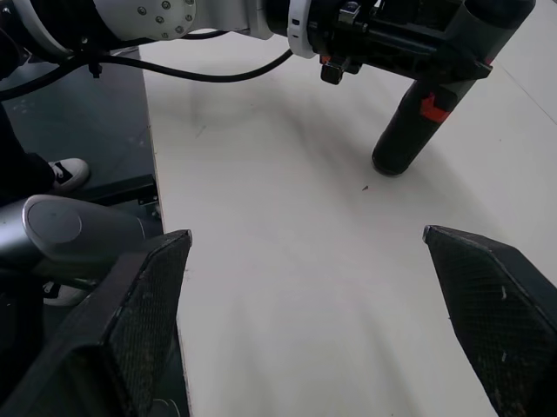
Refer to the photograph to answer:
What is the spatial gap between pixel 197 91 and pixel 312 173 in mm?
131

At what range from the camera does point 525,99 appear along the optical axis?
349mm

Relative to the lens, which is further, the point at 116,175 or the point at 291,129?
the point at 116,175

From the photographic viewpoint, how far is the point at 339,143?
11.49 inches

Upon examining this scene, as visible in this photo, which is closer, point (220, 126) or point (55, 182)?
point (220, 126)

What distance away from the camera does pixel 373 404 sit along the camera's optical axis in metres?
0.190

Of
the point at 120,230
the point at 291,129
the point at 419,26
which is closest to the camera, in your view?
the point at 419,26

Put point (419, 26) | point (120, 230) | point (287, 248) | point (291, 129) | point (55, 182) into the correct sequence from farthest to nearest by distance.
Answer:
point (55, 182), point (120, 230), point (291, 129), point (287, 248), point (419, 26)

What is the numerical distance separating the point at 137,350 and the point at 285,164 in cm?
22.5

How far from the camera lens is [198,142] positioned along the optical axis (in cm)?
28.3

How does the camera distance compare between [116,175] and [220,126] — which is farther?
[116,175]

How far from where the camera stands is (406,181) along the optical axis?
0.907 ft

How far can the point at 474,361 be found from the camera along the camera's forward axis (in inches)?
3.04

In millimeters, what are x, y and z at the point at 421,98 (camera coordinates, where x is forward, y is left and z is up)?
(212, -92, 69)

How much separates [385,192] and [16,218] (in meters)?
0.333

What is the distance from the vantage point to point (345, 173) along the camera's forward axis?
0.277 m

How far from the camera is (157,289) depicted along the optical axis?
0.247 feet

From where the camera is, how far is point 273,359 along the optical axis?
201 mm

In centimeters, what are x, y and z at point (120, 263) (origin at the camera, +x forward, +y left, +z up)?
(7.3, 3.3, -1.2)

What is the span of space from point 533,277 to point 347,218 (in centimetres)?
18.8

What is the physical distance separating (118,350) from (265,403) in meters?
0.156

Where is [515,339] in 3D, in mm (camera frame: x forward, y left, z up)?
(65, -46, -25)

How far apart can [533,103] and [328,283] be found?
30.4 cm
